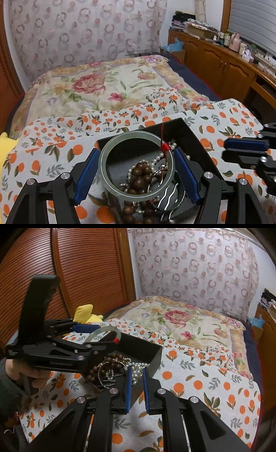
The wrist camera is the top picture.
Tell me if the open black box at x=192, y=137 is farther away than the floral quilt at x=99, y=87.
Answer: No
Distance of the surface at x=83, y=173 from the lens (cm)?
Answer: ~7.8 centimetres
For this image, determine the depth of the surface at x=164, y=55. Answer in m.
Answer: ~1.301 metres
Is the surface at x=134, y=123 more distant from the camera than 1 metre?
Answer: No
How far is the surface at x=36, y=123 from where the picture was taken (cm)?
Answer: ~41.9 centimetres
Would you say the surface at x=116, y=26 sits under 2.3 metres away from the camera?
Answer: Yes
